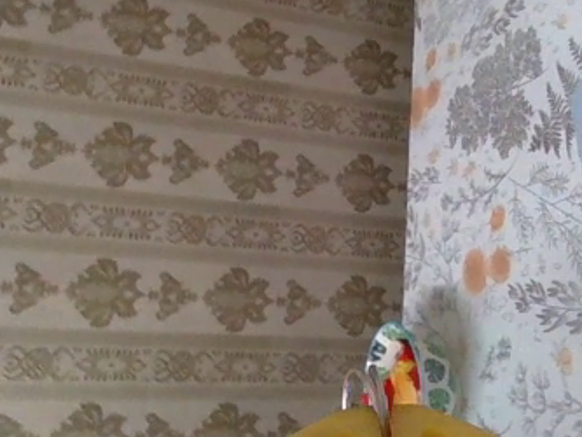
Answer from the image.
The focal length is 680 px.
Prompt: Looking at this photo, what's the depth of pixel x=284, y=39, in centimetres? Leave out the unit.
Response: 78.9

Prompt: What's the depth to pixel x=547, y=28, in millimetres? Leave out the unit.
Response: 495

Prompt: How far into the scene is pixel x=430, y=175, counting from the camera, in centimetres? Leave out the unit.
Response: 66.8

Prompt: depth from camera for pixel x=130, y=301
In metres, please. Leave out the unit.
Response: 0.723

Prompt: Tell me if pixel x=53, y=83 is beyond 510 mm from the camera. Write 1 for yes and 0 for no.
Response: 1

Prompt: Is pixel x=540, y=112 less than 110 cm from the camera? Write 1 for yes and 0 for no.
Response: 1

